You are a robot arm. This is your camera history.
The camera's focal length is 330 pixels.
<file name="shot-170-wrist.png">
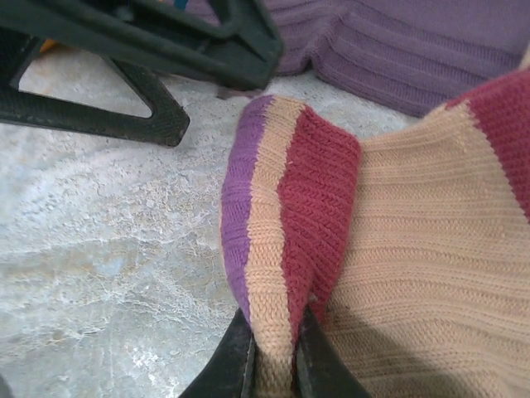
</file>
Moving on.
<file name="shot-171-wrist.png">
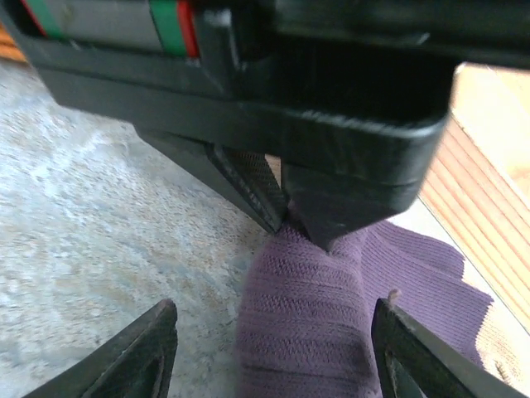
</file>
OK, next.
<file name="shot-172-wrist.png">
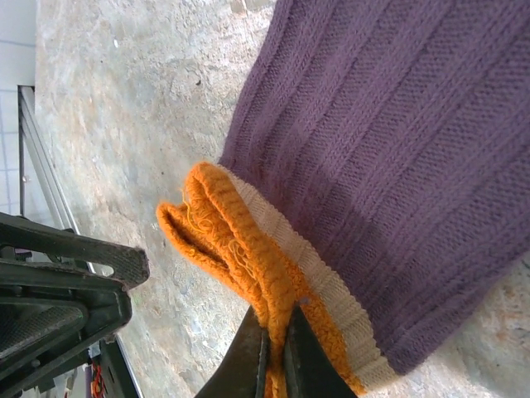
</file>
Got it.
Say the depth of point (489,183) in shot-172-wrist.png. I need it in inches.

2.6

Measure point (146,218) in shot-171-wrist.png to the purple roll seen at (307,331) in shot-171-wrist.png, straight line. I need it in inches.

2.8

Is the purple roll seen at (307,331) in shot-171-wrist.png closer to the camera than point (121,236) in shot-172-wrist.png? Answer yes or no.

Yes

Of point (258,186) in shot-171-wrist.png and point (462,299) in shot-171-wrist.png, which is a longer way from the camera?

point (462,299) in shot-171-wrist.png

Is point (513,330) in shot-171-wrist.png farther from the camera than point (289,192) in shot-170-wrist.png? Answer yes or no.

Yes

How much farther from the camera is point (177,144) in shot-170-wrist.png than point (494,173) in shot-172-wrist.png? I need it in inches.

2.9

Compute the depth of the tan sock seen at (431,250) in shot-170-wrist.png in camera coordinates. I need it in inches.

3.9

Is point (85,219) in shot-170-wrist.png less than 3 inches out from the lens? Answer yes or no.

No

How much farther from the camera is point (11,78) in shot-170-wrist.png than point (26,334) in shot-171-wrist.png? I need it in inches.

0.8

